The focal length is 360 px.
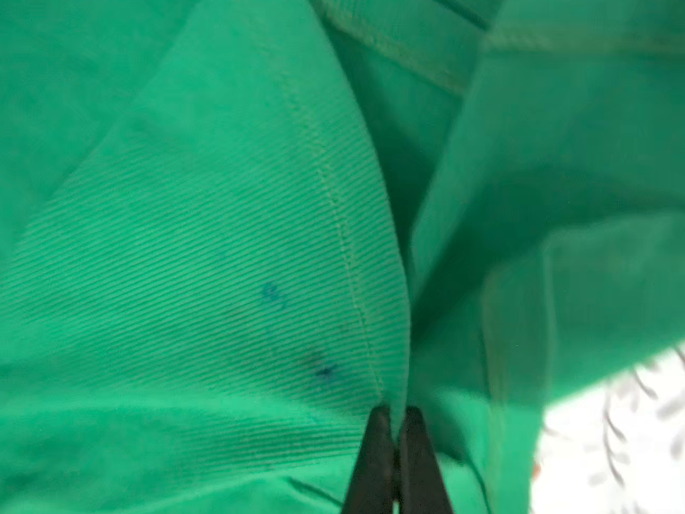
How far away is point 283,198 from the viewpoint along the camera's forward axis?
9.8 cm

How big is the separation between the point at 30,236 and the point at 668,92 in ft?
0.588

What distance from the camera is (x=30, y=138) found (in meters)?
0.110

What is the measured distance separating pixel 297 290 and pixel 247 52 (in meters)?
0.060

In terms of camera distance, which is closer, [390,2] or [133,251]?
[390,2]

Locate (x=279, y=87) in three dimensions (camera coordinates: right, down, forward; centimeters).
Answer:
(-1.5, -4.0, 9.0)

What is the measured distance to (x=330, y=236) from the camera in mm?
101

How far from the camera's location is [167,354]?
0.382 ft

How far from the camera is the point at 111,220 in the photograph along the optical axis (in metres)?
0.108

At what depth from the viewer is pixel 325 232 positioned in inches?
3.95

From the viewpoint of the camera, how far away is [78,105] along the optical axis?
0.105 meters

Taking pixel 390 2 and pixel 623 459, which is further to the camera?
pixel 623 459

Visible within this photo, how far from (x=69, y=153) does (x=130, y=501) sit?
10.5 cm

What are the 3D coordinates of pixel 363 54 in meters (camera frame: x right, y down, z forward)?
(0.006, -0.050, 0.089)

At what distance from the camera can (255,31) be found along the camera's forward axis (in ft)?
0.292

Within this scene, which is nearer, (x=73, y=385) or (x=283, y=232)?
(x=283, y=232)

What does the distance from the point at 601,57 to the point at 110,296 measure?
148 mm

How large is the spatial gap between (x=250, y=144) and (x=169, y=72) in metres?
0.027

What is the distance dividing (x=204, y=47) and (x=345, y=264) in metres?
0.064

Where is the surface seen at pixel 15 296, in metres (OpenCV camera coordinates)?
(-0.094, 0.010, 0.121)

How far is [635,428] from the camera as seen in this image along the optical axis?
0.113 m
